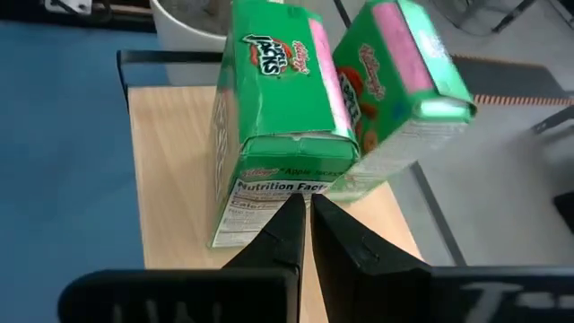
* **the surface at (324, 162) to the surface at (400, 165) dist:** 7.9 centimetres.
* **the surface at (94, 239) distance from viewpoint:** 29.1 centimetres.
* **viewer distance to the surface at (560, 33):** 330.3 centimetres.
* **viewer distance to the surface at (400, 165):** 16.6 centimetres.
